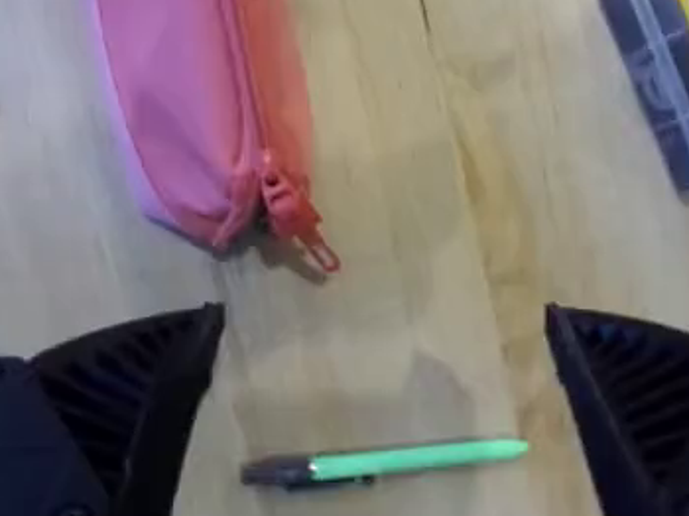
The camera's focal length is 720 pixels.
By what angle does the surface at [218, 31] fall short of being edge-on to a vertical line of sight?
80°
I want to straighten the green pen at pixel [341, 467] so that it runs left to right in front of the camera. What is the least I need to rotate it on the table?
2°
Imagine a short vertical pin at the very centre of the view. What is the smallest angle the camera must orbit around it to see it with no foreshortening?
75°
